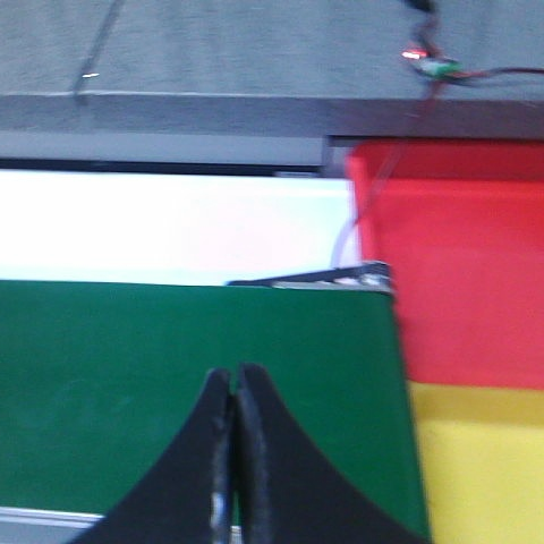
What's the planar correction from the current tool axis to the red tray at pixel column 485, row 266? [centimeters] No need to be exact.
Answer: Right: 20 cm, then down: 10 cm.
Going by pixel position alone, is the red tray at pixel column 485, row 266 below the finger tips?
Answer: No.
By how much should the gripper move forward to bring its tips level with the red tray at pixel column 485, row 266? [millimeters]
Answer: 337 mm.
